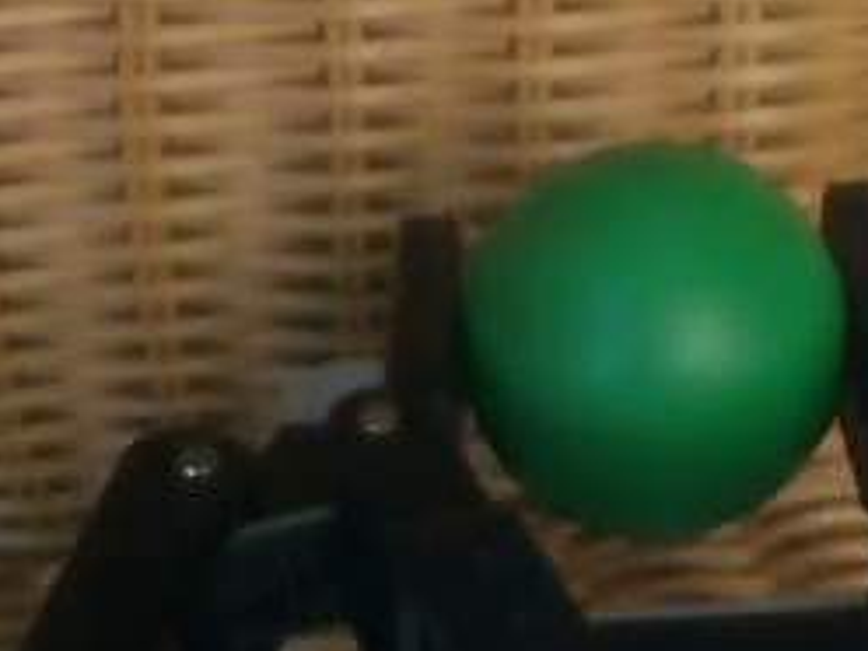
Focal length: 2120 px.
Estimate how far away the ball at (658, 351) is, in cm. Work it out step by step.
Actual size ≈ 4.0 cm
Edge pixels: (640, 146), (675, 540)
Size in pixels = sqrt((675 - 640)^2 + (540 - 146)^2) = 396 px
Depth = focal length * actual size / size in pixels = 2120 * 4.0 / 396 = 21.4 cm
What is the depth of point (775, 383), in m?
0.206
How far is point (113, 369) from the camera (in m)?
0.290
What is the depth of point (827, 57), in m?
0.281
